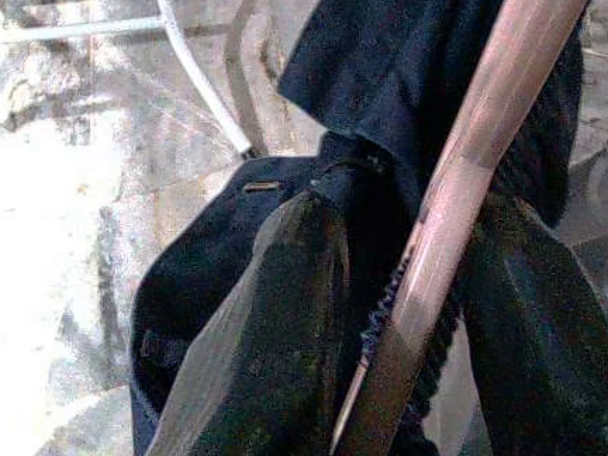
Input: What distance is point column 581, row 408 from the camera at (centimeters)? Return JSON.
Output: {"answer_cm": 5.7}
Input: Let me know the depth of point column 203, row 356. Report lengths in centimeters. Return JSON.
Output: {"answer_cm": 6.6}
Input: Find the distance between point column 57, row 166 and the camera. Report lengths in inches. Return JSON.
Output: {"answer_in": 35.2}
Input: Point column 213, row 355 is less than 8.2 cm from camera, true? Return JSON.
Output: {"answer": true}
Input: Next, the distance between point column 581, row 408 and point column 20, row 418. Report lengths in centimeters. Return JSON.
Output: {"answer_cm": 84.3}
